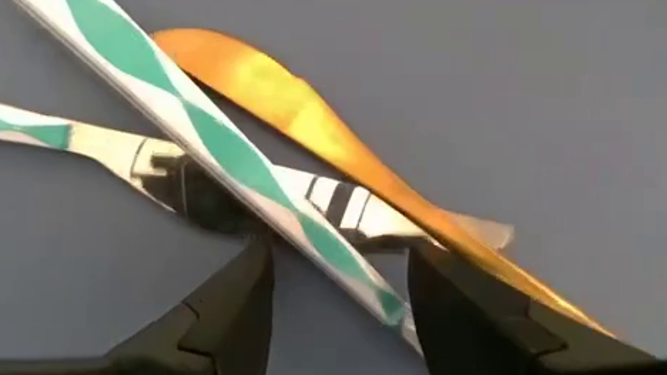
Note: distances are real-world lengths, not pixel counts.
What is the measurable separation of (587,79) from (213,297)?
0.126 metres

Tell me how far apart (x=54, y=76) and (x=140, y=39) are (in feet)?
0.083

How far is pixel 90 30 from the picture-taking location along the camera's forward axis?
96 millimetres

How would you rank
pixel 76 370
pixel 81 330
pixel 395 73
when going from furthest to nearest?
pixel 395 73, pixel 81 330, pixel 76 370

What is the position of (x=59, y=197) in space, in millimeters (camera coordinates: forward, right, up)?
(102, -64, -2)

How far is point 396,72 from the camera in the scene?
0.420 feet

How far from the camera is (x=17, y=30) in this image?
104 millimetres

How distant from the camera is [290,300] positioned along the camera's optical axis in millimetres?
114

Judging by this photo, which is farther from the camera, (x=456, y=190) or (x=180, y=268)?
(x=456, y=190)

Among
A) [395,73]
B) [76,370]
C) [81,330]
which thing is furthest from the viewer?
[395,73]

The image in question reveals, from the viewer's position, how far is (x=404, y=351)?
12.0cm

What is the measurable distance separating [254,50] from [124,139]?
0.124ft

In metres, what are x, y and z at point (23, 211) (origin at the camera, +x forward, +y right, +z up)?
(0.100, -0.072, -0.006)

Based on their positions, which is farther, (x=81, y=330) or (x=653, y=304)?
(x=653, y=304)

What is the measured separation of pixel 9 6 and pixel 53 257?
6.1cm

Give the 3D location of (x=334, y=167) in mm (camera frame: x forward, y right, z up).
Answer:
(116, 0, 5)

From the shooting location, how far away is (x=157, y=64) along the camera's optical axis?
10.0 cm

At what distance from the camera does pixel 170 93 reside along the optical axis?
0.101m

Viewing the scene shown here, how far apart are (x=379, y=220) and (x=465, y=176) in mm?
30

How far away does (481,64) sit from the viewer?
13.5cm

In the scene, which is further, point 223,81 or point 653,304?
point 653,304

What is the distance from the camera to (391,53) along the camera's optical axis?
0.421 feet

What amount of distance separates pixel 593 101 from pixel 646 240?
4.3cm
